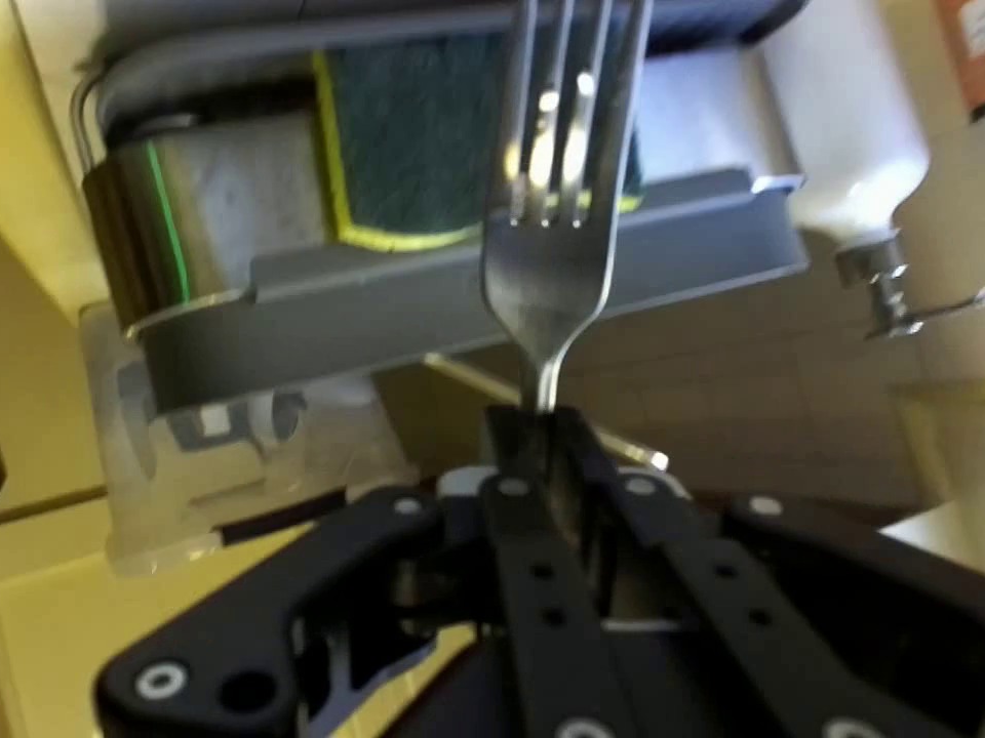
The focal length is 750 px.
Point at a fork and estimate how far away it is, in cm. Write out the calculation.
Location: (553, 223)
Edges: (489, 191), (618, 211)
Span in pixels = √((618 - 489)² + (211 - 191)²) = 131 px
Physical span ≈ 2.6 cm
Distance from the camera = focal length · physical span / span in pixels = 750 · 2.6 / 131 = 14.9 cm
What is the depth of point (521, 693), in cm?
7.3
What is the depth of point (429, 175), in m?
0.278
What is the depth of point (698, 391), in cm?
71.6
